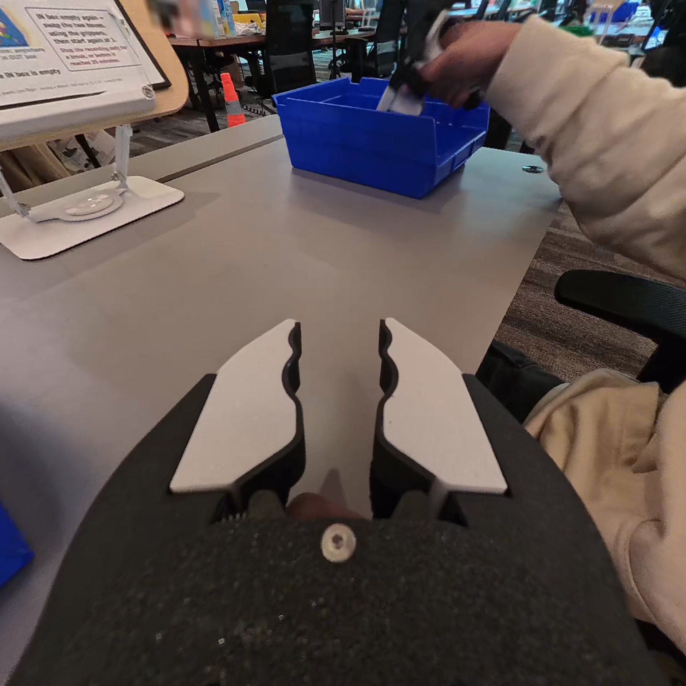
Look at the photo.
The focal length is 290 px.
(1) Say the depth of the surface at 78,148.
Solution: About 176.7 cm
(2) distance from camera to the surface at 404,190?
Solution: About 43.6 cm
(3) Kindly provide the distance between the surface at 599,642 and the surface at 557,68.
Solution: About 46.6 cm
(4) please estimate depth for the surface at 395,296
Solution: About 29.3 cm
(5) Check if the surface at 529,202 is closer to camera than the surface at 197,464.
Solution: No
